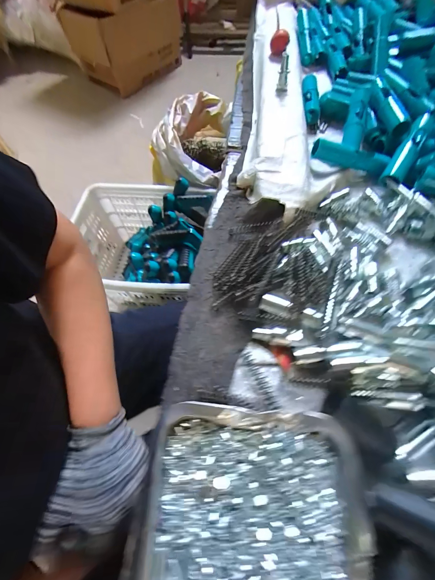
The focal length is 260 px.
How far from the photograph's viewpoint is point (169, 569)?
201 millimetres

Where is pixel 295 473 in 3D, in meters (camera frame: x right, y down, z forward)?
(0.068, 0.161, 0.225)

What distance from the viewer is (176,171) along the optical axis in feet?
2.763

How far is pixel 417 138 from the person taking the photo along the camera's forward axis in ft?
1.276

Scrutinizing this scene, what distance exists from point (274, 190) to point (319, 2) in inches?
27.68

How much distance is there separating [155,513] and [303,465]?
13.4cm

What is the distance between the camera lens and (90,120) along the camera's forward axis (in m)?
1.854

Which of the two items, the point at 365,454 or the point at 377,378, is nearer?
the point at 365,454

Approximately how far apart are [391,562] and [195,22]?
119.01 inches

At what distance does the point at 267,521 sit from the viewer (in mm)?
215

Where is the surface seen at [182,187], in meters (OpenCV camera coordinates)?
(-0.108, -0.312, 0.785)

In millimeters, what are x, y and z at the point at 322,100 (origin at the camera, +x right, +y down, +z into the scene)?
(195, -350, 475)

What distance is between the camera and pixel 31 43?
1.848 meters

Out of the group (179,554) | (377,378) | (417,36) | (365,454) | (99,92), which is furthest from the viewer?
(99,92)

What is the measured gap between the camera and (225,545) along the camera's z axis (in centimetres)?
20.8

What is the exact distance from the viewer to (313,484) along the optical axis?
8.75 inches

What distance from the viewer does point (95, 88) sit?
1.806 meters

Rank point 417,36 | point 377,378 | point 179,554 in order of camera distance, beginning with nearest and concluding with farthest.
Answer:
point 179,554
point 377,378
point 417,36

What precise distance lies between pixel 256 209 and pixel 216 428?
0.930 ft

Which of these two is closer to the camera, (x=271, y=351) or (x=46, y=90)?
(x=271, y=351)

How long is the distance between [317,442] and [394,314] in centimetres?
17.0

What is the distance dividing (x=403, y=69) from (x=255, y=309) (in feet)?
1.881
